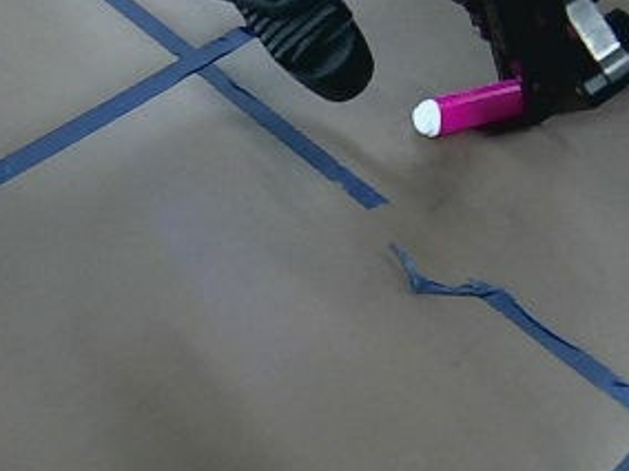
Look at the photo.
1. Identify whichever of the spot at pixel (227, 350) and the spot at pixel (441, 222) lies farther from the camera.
the spot at pixel (441, 222)
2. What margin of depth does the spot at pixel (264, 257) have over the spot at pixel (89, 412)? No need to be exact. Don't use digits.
five centimetres
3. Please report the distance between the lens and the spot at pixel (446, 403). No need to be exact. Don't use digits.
thirty-five centimetres
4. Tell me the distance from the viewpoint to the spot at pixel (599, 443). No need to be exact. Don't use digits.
thirty-five centimetres
